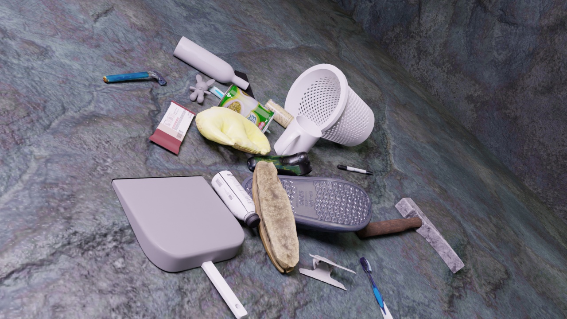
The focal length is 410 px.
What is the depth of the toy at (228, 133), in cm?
83.0
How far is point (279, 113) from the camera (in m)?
1.04
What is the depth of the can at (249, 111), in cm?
92.9
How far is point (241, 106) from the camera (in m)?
0.97
